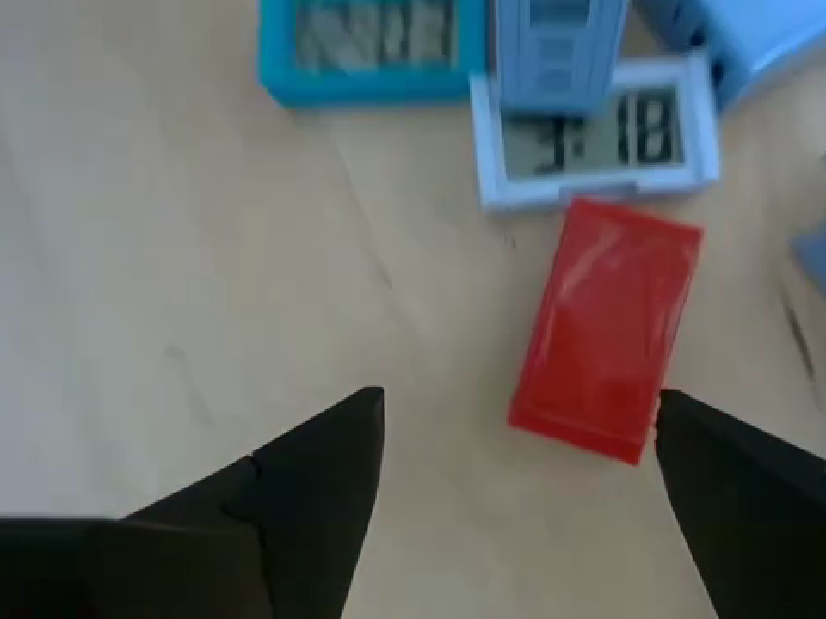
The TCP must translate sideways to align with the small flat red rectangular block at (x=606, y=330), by 2.4 cm right.
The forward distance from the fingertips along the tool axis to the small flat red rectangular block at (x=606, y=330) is 2.9 cm.
